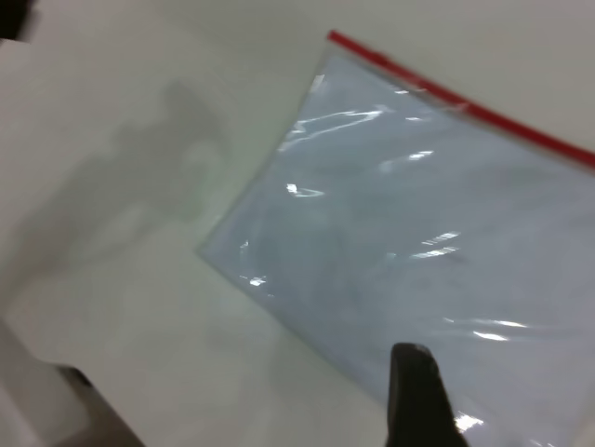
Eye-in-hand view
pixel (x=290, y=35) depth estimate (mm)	546
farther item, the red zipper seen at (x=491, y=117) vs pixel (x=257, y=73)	pixel (x=257, y=73)
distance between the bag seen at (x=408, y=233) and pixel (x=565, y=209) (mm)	107
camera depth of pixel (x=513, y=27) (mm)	461
